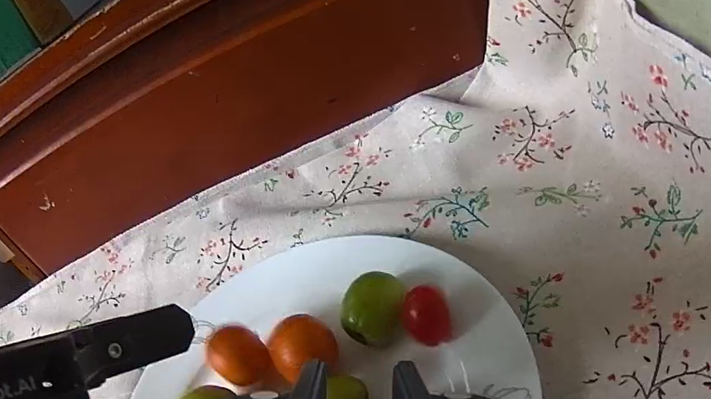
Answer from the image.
Question: If the photo is flipped horizontally, on which side of the small orange fruit at [238, 356] would the small red tomato at [427, 322] appear: left or right?
Answer: left

Question: If the photo were rotated 180 degrees, which side of the small orange fruit at [238, 356] would the small red tomato at [427, 322] be on, right or left?
Answer: left

